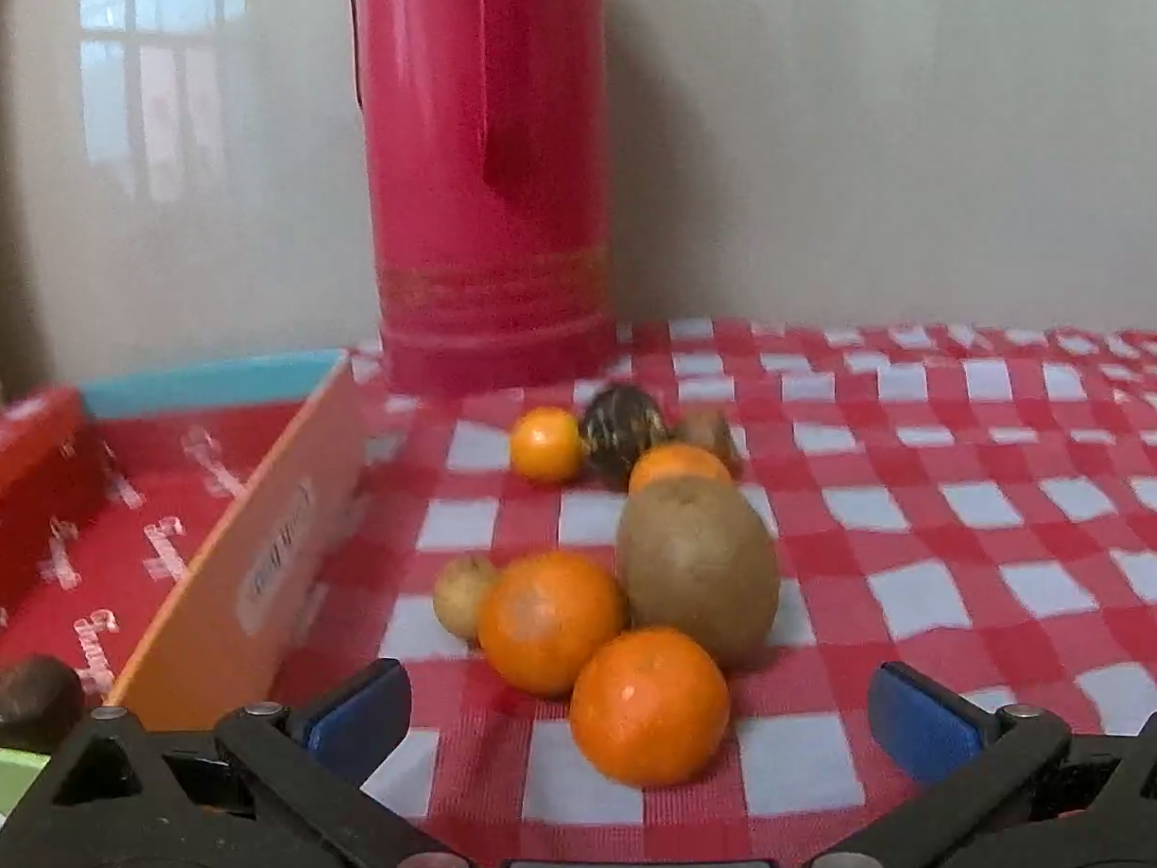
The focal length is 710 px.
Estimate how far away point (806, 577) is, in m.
0.245
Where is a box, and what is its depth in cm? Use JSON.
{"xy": [129, 529], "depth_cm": 26.7}
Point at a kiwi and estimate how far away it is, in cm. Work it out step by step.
Location: (696, 559)
Edges: (616, 539), (778, 593)
Span in pixels = √((778 − 616)² + (593 − 539)²) = 171 px
Real span ≈ 4.6 cm
Depth = focal length × real span ÷ span in pixels = 710 × 4.6 ÷ 171 = 19.1 cm
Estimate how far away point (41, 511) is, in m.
0.247
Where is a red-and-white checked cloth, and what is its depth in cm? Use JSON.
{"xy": [1100, 529], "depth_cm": 26.5}
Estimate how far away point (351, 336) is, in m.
0.522
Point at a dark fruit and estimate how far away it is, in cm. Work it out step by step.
Location: (622, 422)
Edges: (591, 465), (649, 396)
Span in pixels = √((649 − 591)² + (465 − 396)²) = 90 px
Real span ≈ 3.9 cm
Depth = focal length × real span ÷ span in pixels = 710 × 3.9 ÷ 90 = 30.8 cm
